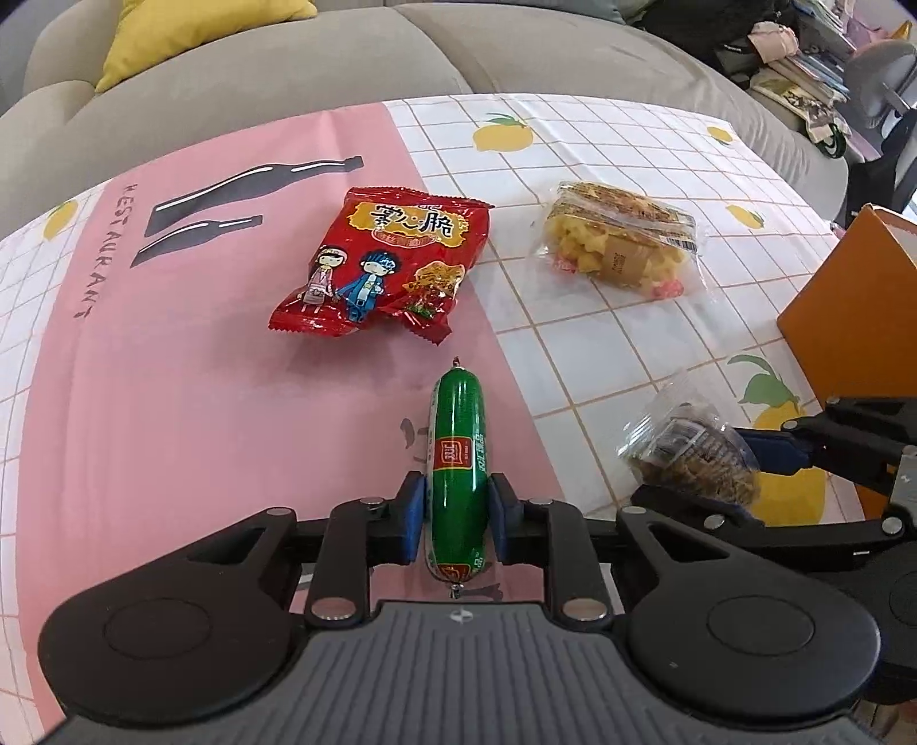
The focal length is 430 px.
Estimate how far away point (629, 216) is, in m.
0.218
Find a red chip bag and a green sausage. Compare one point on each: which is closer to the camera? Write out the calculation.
Red chip bag: at (390, 264), depth ≈ 19.3 cm
Green sausage: at (459, 453), depth ≈ 14.4 cm
Depths: 14.4 < 19.3
Closer to the camera: green sausage
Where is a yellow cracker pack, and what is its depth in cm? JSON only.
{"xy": [622, 241], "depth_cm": 20.5}
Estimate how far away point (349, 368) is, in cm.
19.1
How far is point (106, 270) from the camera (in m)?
0.216
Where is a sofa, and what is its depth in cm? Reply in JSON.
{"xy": [287, 75], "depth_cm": 37.9}
